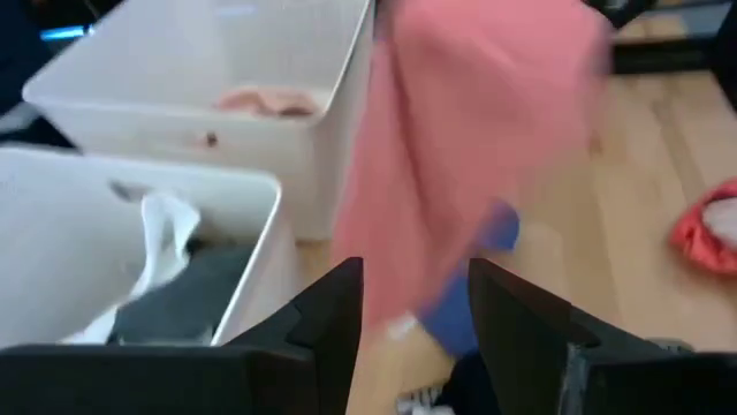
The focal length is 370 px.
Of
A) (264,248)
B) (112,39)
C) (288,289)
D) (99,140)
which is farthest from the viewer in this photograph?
(112,39)

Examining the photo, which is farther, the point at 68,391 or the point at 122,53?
the point at 122,53

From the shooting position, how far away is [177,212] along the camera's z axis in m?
0.32

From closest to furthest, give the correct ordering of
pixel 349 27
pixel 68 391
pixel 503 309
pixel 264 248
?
pixel 68 391, pixel 503 309, pixel 264 248, pixel 349 27

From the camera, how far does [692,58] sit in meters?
0.57

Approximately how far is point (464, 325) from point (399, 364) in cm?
7.7

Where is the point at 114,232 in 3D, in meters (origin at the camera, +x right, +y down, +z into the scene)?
(-0.272, 0.022, 0.391)

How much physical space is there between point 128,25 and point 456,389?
56.1 centimetres

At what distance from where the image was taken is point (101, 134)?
14.28 inches

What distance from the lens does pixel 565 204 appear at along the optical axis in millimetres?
461

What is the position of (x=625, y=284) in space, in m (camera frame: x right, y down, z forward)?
(0.265, 0.075, 0.385)

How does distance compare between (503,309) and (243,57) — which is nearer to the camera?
(503,309)

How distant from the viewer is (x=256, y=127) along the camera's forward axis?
32.5cm

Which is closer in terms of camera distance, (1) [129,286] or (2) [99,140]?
(2) [99,140]

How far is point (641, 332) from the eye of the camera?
35.3 centimetres

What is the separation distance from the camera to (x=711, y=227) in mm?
381

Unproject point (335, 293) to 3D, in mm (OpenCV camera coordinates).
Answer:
(-8, 17, 80)

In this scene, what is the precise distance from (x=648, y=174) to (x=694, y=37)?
0.31 meters

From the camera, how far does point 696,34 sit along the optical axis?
23.48 inches

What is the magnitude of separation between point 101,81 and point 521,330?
522 mm

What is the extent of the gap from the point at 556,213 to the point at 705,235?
0.14m

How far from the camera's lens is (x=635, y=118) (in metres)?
0.53

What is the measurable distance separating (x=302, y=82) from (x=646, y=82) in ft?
1.85
